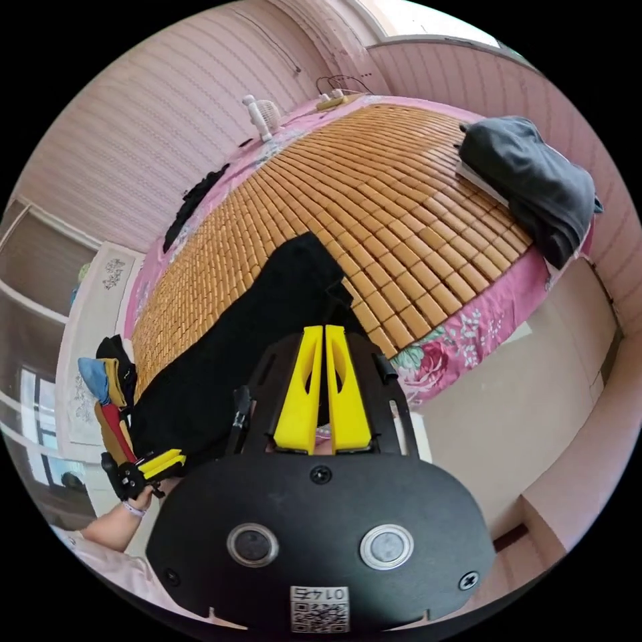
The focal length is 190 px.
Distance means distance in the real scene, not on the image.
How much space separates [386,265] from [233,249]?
392 millimetres

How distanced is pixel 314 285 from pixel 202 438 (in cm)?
37.5

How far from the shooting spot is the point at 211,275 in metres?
0.45

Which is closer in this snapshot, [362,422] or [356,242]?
[362,422]

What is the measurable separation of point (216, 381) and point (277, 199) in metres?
0.45

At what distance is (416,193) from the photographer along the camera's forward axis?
0.778 ft

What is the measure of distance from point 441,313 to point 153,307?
1.06 meters

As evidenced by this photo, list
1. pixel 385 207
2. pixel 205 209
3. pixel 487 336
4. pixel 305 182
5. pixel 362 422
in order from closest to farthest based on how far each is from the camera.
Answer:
pixel 362 422 → pixel 487 336 → pixel 385 207 → pixel 305 182 → pixel 205 209

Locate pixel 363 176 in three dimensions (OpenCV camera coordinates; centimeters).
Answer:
(8.2, -29.7, 29.6)

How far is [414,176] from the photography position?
0.810 ft

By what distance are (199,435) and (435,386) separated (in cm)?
43.7

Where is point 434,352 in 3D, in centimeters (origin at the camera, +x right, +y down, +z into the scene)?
(12.7, 2.8, 19.0)

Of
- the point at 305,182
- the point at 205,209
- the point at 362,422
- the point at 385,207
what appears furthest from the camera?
the point at 205,209

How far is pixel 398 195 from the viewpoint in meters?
0.25

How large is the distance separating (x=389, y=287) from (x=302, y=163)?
490 millimetres

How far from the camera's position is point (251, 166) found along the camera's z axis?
61.5 centimetres

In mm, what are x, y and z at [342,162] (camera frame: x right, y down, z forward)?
(48, -389, 342)

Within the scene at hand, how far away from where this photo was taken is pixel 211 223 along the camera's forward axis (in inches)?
22.90

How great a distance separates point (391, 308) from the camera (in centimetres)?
21.9

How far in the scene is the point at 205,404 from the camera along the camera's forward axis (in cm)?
31.3

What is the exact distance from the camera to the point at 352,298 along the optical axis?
0.24 meters

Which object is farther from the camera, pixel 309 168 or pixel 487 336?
pixel 309 168

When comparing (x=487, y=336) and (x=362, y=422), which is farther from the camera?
(x=487, y=336)
